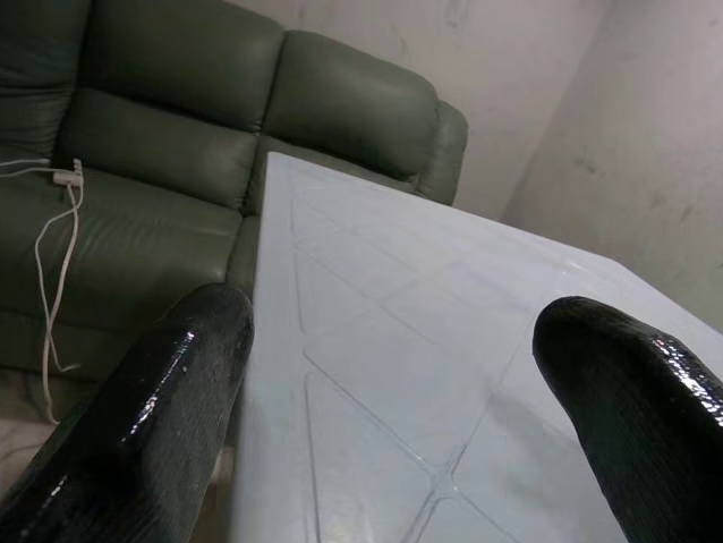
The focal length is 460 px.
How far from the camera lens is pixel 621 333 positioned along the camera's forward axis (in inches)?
3.03

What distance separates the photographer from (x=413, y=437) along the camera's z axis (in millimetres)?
246

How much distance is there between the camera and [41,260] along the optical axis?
83.1cm

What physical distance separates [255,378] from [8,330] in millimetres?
925

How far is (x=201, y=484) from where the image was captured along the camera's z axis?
0.076 m

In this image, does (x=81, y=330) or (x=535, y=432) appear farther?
(x=81, y=330)

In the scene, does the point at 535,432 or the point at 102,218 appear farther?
the point at 102,218

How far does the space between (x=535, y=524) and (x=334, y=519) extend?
10.3cm

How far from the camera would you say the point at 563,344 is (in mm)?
91

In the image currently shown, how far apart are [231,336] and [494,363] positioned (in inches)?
12.10

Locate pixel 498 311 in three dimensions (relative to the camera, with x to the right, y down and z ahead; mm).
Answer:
(140, 40, 469)

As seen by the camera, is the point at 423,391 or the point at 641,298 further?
the point at 641,298

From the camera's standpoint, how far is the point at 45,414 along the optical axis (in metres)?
0.964

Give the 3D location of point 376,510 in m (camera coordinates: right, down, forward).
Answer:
(0.007, 0.101, 0.194)

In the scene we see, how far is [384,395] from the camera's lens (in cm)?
27.2

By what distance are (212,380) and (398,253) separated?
45.2cm

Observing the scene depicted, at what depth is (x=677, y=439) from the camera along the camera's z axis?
0.064 metres

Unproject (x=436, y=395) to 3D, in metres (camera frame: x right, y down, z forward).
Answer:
(0.048, 0.079, 0.292)

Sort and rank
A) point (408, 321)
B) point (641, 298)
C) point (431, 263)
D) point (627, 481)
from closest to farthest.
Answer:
point (627, 481) < point (408, 321) < point (431, 263) < point (641, 298)

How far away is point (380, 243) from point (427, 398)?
0.275 meters

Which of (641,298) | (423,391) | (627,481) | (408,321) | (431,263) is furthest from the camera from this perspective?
(641,298)

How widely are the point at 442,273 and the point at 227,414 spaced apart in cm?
44.4

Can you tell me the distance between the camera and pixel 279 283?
0.354m
